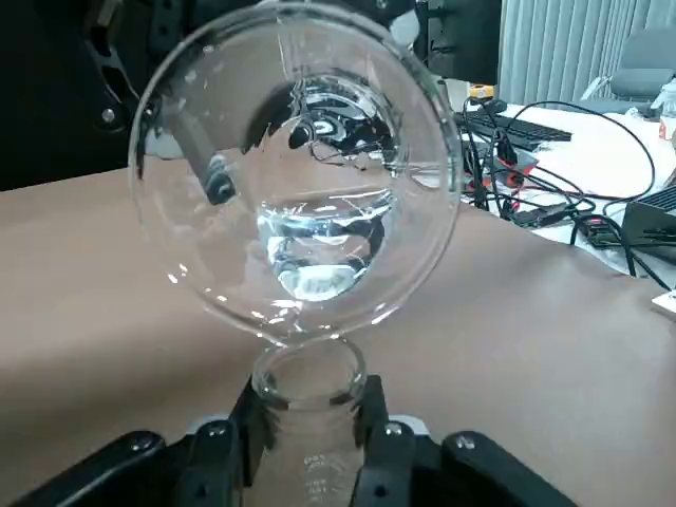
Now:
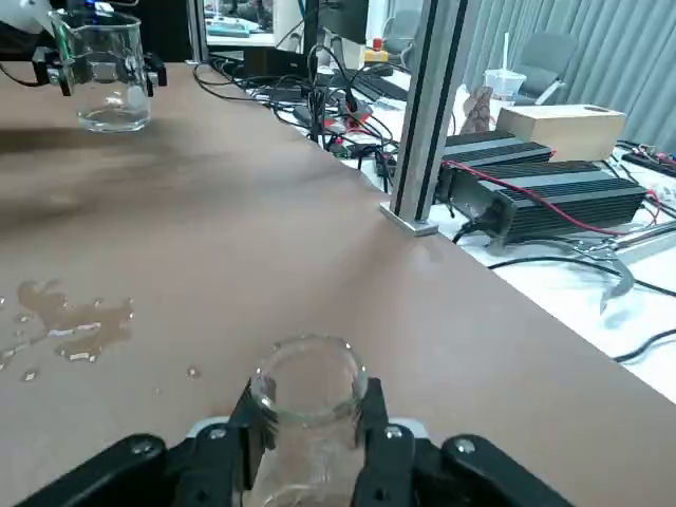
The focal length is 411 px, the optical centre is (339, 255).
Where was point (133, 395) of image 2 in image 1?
out of view
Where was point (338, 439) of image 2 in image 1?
moved
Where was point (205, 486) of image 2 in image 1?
on the gripper
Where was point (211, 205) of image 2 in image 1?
[423, 329]
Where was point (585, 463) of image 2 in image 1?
out of view
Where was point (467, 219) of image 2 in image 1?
out of view
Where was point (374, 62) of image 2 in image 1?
[481, 100]
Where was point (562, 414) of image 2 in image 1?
out of view
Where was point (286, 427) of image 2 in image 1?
moved
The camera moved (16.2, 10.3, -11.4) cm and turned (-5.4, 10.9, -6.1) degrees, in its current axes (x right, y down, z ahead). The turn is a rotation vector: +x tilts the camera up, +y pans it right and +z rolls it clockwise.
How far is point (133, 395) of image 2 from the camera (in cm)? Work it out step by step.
Match in image 1: out of view, so can't triangulate
Estimated depth ≈ 28.1 cm
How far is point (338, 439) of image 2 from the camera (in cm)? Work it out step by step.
Match in image 1: it moved, so can't triangulate
Estimated depth ≈ 13.4 cm
